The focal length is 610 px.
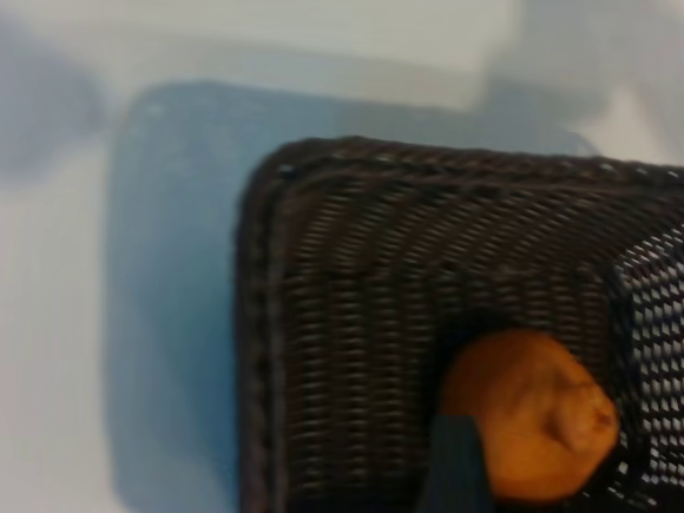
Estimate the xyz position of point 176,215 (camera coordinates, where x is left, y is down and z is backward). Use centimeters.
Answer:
(7.6, -1.9, -28.6)

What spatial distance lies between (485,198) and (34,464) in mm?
211

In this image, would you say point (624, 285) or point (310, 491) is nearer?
point (310, 491)

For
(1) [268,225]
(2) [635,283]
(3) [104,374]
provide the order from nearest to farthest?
(1) [268,225] < (3) [104,374] < (2) [635,283]

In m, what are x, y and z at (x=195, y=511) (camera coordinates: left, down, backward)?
(0.063, 0.110, -0.271)

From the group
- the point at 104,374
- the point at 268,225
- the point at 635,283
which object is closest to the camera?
the point at 268,225

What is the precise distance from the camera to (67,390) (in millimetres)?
257

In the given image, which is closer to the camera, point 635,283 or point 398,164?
point 398,164

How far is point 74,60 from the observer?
0.28 metres

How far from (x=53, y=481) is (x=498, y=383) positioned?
7.56 inches

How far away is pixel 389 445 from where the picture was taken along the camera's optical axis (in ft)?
0.99

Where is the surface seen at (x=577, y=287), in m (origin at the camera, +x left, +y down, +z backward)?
(-0.137, 0.018, -0.357)

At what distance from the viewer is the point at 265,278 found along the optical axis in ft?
0.68

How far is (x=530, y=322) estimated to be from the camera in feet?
1.12

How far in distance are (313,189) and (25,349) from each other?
134mm

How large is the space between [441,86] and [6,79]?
22.2 cm

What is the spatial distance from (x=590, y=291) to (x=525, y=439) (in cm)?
12.1

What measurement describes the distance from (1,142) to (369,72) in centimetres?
18.4

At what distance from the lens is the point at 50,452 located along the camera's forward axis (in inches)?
9.88

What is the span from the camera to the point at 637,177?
0.28 m

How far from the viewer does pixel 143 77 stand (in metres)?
0.29

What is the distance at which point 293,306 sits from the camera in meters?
0.29
